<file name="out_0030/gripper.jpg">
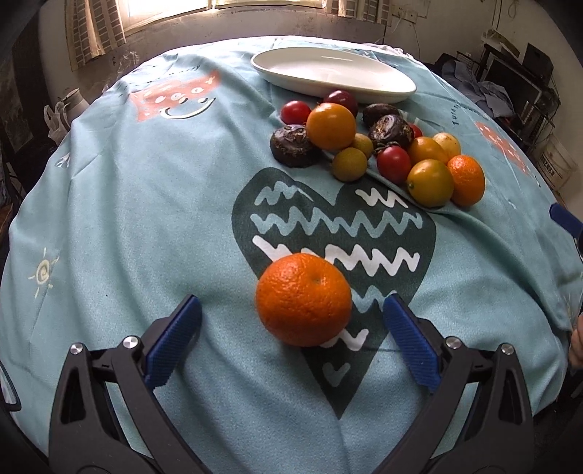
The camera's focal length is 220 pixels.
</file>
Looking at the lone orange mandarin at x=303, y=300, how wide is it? About 1.6 in.
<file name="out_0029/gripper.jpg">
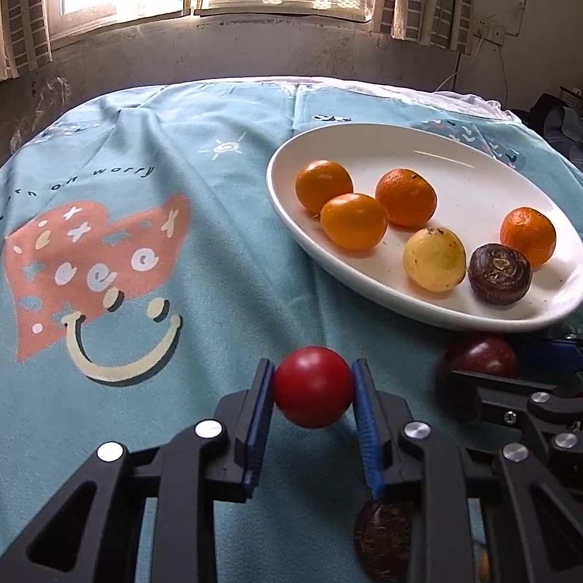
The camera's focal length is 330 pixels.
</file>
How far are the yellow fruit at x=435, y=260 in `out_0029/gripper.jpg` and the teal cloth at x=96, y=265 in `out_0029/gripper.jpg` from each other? About 7.8 in.
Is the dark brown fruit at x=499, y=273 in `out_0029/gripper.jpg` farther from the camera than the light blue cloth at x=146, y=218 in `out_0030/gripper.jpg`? Yes.
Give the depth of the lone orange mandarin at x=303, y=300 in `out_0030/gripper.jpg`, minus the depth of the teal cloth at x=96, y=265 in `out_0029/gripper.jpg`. -3.5 in.
